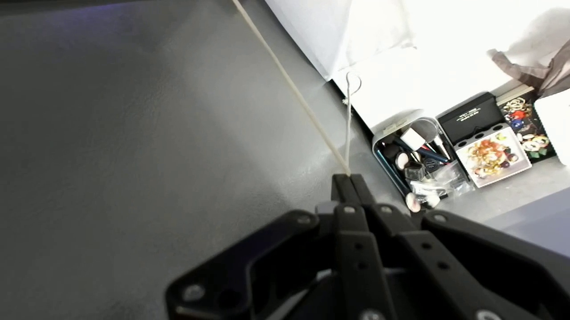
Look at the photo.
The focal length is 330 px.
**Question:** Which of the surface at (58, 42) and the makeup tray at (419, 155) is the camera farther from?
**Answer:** The makeup tray at (419, 155) is deeper.

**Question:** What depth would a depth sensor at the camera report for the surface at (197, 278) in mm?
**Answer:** Close to 90 mm.

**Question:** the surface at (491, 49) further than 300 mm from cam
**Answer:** Yes

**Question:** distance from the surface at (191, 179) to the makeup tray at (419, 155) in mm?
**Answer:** Just about 613 mm.

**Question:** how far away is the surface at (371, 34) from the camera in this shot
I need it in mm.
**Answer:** 678 mm, roughly.

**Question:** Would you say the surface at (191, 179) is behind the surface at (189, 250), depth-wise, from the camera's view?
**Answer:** Yes

